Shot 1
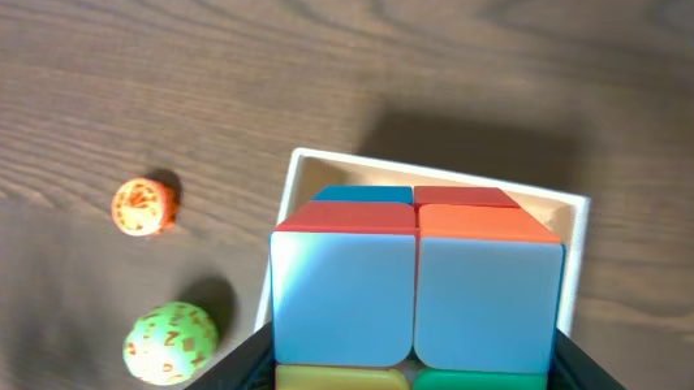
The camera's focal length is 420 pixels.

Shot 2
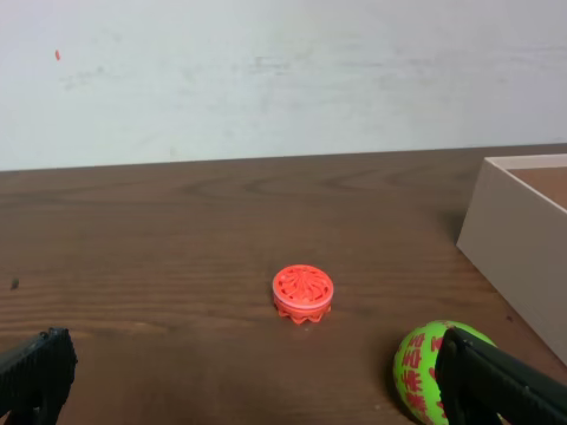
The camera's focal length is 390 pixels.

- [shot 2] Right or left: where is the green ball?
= right
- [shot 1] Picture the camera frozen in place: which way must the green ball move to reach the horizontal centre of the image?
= right
